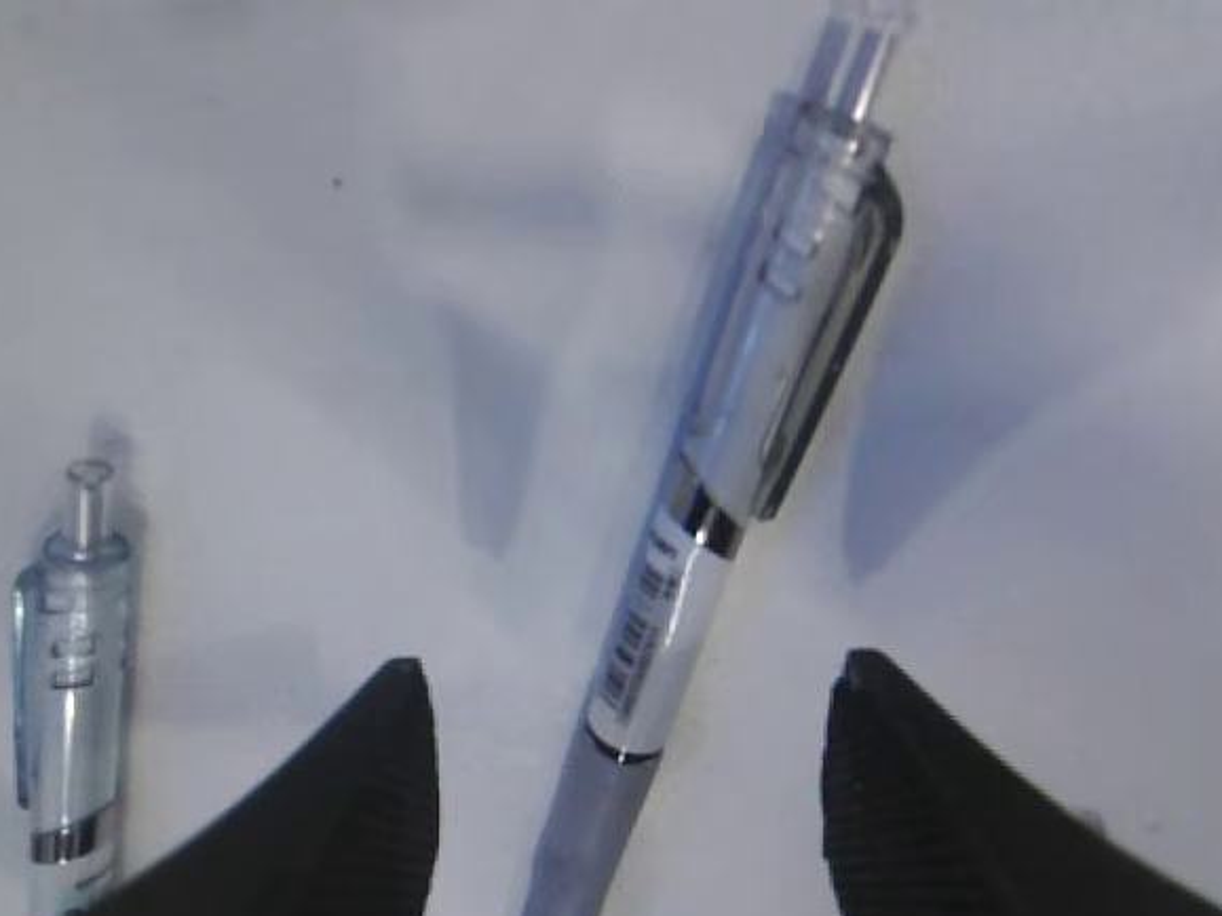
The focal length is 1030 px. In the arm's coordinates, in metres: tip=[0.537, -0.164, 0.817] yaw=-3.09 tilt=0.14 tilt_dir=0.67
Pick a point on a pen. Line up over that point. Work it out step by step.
Pen: at (72, 596)
Spot straight below the gripper: (631, 621)
Offset right in the image ≈ -0.074 m
Offset up in the image ≈ -0.001 m
Image right, in the arm's axes = (cos(yaw), sin(yaw)) = (cos(-3.09), sin(-3.09)) = (-0.999, -0.052)
Image up, in the arm's axes = (-sin(yaw), cos(yaw)) = (0.052, -0.999)
Move = offset right × image right + offset up × image up = -0.074 × (-0.999, -0.052) + (-0.001) × (0.052, -0.999) = (0.074, 0.005) m
Goal = tip + move = (0.537, -0.164) + (0.074, 0.005) = (0.611, -0.159) m
Distance to move = √(0.074² + 0.005²) = 0.074 m
Lined up to begin with (within 0.02 m)? 0.074 ≥ 0.02, so no
